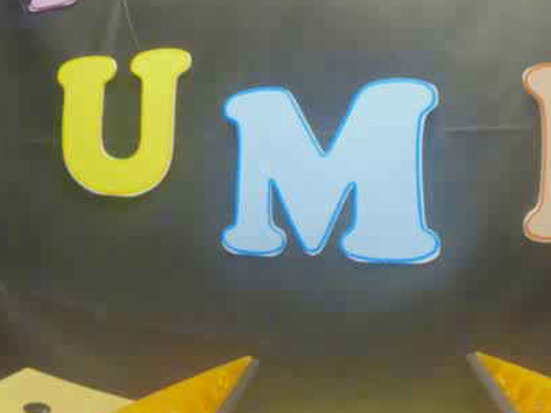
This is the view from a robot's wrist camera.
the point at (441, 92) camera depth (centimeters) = 60
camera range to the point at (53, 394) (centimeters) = 69
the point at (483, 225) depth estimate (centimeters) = 59
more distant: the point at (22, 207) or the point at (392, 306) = point at (22, 207)
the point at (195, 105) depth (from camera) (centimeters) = 71
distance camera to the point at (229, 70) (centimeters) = 70
